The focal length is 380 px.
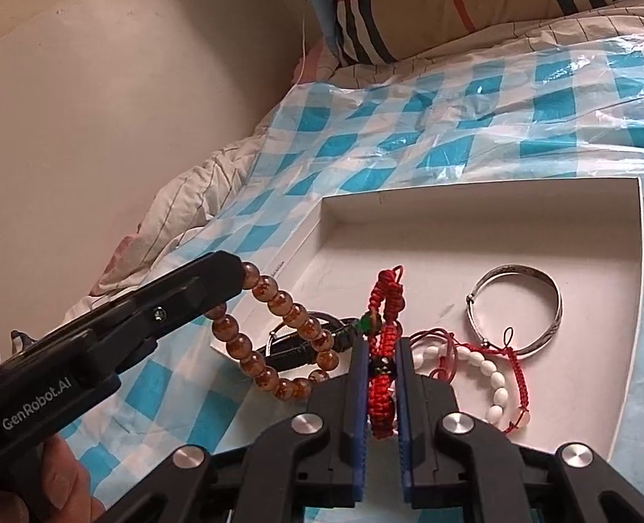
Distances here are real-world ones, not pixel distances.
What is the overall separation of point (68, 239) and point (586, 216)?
0.87 meters

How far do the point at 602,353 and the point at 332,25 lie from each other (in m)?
0.94

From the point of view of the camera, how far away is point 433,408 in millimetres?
84

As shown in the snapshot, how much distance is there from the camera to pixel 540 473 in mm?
62

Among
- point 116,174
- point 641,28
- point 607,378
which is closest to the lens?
point 607,378

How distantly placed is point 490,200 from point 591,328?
0.401ft

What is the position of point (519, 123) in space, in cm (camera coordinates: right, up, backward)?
(22.4, 16.2, -37.8)

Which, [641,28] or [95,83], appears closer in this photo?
[641,28]

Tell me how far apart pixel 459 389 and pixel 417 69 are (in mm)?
704

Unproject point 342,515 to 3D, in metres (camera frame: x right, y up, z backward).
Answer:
(0.006, -0.137, -0.173)

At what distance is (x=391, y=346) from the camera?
0.387ft

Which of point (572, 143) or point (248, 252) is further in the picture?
point (248, 252)

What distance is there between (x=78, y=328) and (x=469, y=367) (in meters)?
0.19

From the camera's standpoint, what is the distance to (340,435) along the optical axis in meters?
0.08

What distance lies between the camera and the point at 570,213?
21.1 cm

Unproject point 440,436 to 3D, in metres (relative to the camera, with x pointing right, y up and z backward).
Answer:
(0.024, -0.038, -0.073)

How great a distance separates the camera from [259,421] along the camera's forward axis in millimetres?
258

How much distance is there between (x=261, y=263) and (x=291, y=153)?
1.145 feet

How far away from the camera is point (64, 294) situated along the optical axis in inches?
26.61

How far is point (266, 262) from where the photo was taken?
15.59 inches

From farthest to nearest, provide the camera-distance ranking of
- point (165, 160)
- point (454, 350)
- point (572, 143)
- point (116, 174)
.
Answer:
point (165, 160)
point (116, 174)
point (572, 143)
point (454, 350)

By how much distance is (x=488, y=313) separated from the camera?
21.4cm

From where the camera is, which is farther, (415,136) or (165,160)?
(165,160)
